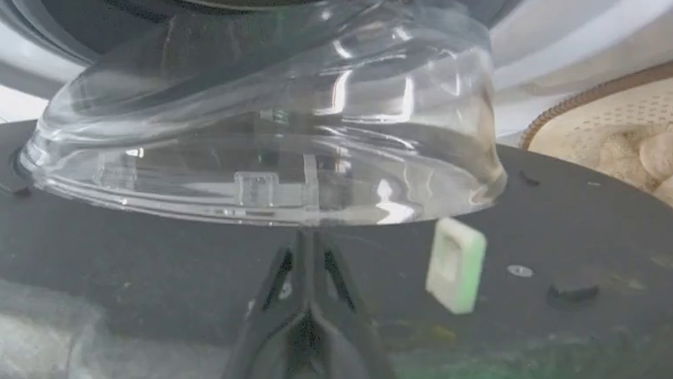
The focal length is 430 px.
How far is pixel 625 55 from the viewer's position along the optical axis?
348mm

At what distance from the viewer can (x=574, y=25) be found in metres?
0.318

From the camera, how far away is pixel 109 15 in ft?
1.161

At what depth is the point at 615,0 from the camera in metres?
0.285

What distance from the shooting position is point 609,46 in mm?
325

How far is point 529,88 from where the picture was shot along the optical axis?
1.363 ft

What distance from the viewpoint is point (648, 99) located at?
0.421 m

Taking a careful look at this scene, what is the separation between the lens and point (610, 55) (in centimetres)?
34.4
